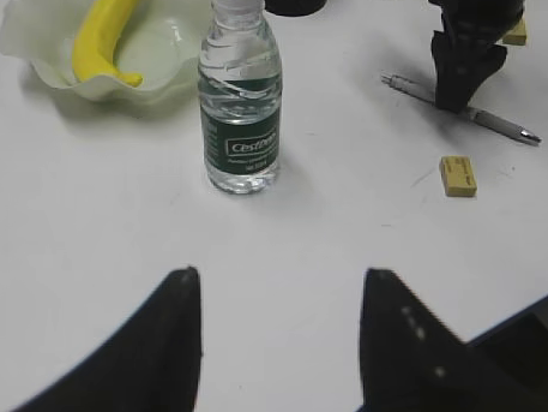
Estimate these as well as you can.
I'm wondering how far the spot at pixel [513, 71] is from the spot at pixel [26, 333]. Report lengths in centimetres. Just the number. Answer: 47.1
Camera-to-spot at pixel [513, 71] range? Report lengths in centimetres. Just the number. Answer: 55.8
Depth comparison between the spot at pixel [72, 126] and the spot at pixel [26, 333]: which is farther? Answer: spot at pixel [72, 126]
